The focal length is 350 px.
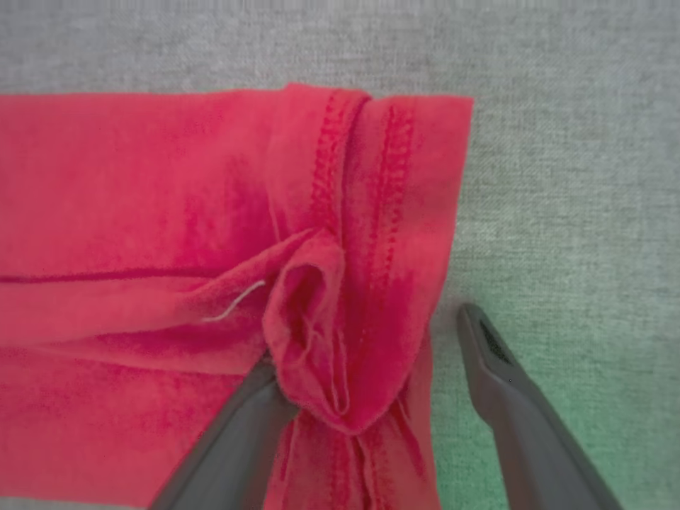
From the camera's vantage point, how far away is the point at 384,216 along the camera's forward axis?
8.4 cm

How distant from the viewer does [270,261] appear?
8.6 centimetres

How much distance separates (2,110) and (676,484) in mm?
216

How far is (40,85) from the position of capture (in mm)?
115

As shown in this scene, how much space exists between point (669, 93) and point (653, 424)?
0.088 metres

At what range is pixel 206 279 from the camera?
0.094 meters

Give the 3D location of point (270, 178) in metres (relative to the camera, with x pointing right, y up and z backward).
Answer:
(-0.017, 0.019, -0.087)

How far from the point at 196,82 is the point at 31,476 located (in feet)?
0.427

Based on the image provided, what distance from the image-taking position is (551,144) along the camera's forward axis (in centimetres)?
8.7

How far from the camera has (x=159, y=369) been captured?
99 mm

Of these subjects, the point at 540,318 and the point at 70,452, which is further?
the point at 70,452

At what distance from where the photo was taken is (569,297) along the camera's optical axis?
0.085 meters

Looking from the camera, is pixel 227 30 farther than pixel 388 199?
Yes

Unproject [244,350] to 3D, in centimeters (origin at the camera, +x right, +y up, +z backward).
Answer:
(-2.5, -2.5, -9.4)

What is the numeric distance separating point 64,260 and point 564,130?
14.0 centimetres

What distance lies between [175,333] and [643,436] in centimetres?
12.7

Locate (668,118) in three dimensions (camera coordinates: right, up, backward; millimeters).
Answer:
(87, 36, -81)

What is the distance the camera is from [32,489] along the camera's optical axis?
11.3 cm

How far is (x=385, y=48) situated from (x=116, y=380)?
0.393ft

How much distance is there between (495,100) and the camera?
0.294 ft

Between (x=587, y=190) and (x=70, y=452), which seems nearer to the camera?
(x=587, y=190)
